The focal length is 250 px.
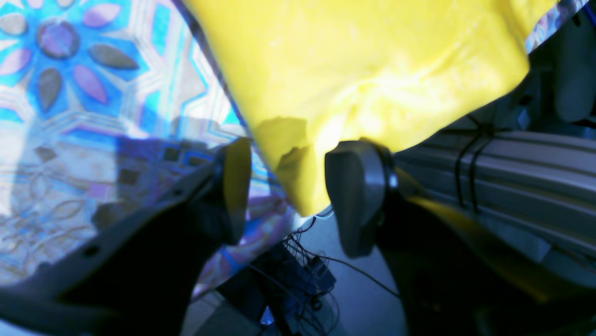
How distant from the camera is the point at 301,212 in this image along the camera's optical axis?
0.560 feet

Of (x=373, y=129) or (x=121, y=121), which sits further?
(x=373, y=129)

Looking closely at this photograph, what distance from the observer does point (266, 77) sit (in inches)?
5.18

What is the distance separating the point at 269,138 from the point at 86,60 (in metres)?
0.092

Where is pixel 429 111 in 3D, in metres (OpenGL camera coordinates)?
(0.091, 0.042, -0.183)

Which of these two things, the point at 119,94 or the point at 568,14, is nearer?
the point at 119,94

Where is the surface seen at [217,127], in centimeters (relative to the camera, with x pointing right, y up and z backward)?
(-5.0, 2.5, -14.6)

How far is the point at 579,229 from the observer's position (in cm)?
16.9

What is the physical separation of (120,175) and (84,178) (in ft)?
0.050

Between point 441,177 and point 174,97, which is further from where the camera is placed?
point 441,177

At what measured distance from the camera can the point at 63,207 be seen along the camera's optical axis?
123 mm

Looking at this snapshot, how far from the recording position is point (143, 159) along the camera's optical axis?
0.133 m

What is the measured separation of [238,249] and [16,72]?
138 millimetres

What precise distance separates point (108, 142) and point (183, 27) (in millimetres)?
69

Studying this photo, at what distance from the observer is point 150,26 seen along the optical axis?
0.122 metres

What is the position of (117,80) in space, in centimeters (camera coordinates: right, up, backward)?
(-9.0, 4.3, -12.1)

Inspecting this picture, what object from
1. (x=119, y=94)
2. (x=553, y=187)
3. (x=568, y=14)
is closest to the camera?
(x=119, y=94)

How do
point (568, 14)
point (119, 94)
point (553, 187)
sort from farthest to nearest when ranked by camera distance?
1. point (568, 14)
2. point (553, 187)
3. point (119, 94)

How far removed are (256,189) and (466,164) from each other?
0.191 metres

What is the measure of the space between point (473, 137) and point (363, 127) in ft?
0.445

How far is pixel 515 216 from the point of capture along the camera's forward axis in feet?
0.669

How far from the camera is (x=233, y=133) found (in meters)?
0.151

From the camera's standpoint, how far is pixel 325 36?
0.453 feet
